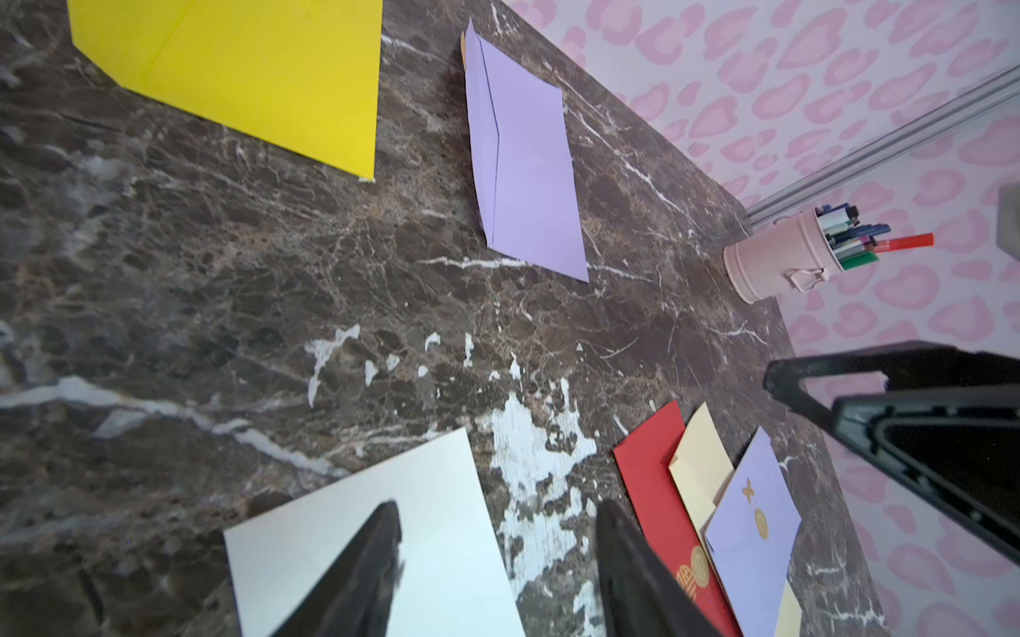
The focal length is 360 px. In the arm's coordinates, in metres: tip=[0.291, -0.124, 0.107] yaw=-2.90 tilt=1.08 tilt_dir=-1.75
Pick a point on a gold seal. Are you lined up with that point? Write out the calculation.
Gold seal: at (699, 560)
Going straight down, the gripper lands at: (371, 515)
Offset right in the image ~ 0.268 m
Offset up in the image ~ -0.034 m
Image right, in the arm's axes = (cos(yaw), sin(yaw)) = (cos(-2.90), sin(-2.90)) = (-0.971, -0.239)
Image up, in the arm's axes = (-sin(yaw), cos(yaw)) = (0.239, -0.971)
Move = offset right * image right + offset up * image up = 0.268 * (-0.971, -0.239) + (-0.034) * (0.239, -0.971) = (-0.268, -0.031) m
Target = tip + move = (0.291, -0.124) + (-0.268, -0.031) = (0.023, -0.155) m
Distance to move = sqrt((-0.268)**2 + (-0.031)**2) = 0.270 m
Lined up (within 0.02 m)? 0.270 >= 0.02, so no
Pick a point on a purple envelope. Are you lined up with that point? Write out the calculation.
Purple envelope: at (756, 518)
Going straight down, the gripper lands at: (371, 515)
Offset right in the image ~ 0.380 m
Offset up in the image ~ -0.007 m
Image right, in the arm's axes = (cos(yaw), sin(yaw)) = (cos(-2.90), sin(-2.90)) = (-0.971, -0.239)
Image up, in the arm's axes = (-sin(yaw), cos(yaw)) = (0.239, -0.971)
Move = offset right * image right + offset up * image up = 0.380 * (-0.971, -0.239) + (-0.007) * (0.239, -0.971) = (-0.371, -0.084) m
Target = tip + move = (0.291, -0.124) + (-0.371, -0.084) = (-0.080, -0.208) m
Distance to move = sqrt((-0.371)**2 + (-0.084)**2) = 0.380 m
Lined up (within 0.02 m)? 0.380 >= 0.02, so no
